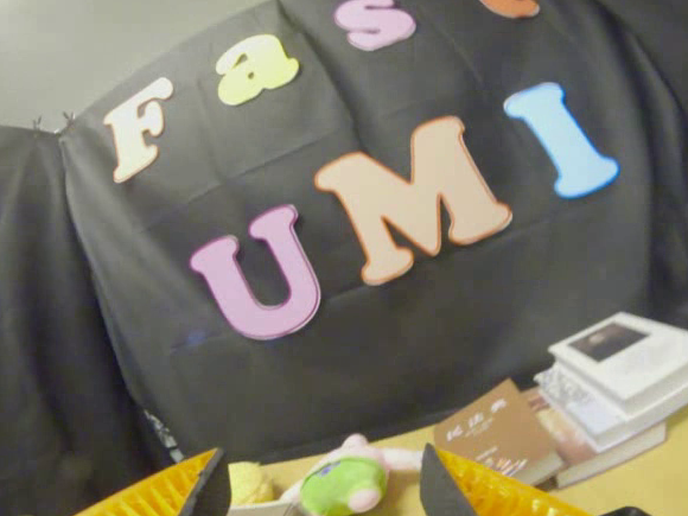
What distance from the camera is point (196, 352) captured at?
3.062 feet

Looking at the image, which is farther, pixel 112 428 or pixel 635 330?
pixel 112 428

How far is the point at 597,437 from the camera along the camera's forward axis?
35.2 centimetres

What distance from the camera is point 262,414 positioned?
0.896m

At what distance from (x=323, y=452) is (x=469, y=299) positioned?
22.28 inches

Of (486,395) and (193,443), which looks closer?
(486,395)

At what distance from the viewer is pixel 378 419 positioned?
85.0cm

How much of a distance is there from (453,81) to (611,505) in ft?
3.071

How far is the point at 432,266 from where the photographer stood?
0.825 meters

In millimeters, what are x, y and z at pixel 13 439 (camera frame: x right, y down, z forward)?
(-708, 411, 508)

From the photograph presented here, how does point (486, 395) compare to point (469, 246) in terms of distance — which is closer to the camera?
point (486, 395)

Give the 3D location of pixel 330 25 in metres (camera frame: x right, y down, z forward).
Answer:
(-0.028, -0.705, 0.847)

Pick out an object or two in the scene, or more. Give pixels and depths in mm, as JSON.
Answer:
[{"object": "brown book", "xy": [501, 428], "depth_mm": 486}]

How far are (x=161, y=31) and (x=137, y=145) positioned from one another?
51.3 centimetres

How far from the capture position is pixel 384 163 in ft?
2.737

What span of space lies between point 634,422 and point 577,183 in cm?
59.6

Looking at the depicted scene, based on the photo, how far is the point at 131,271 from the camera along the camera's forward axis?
0.990 meters

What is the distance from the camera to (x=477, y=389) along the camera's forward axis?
0.808 m
